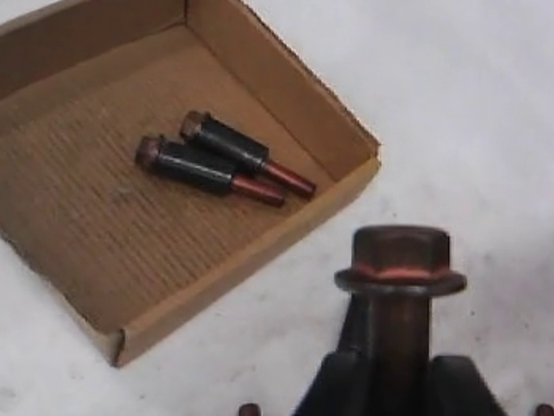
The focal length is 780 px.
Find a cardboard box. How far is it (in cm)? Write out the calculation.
Location: (40, 106)
Edge pixels: (53, 4), (249, 275)
Apparent size = √((249 − 53)² + (275 − 4)²) = 334 px
True size ≈ 15.9 cm
Depth = focal length × true size / apparent size = 780 × 15.9 / 334 = 37.1 cm
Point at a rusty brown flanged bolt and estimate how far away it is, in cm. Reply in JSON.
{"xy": [398, 269], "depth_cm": 11.1}
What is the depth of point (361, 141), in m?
0.397
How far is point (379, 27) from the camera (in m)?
0.497
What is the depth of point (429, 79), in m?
0.486
